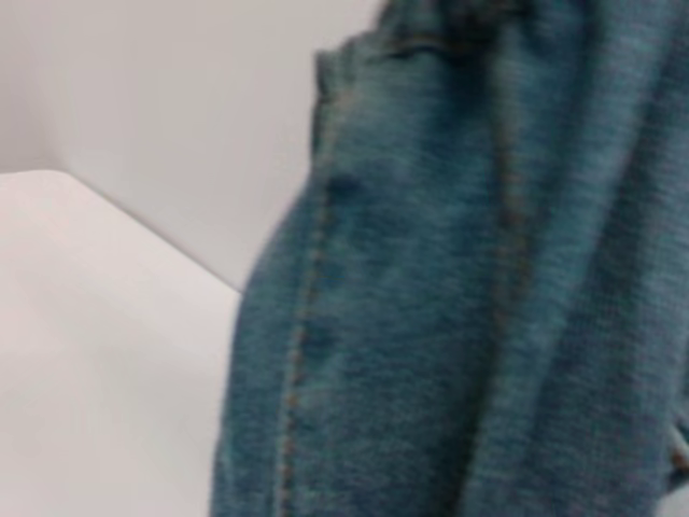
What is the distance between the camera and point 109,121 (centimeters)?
Approx. 52.2 cm.
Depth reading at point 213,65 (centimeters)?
Approx. 41.4 cm.
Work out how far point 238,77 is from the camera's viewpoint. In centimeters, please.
Approx. 40.2 cm.
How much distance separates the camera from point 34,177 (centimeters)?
Approx. 59.8 cm.
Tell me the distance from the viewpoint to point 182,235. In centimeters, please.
Approx. 50.1 cm.
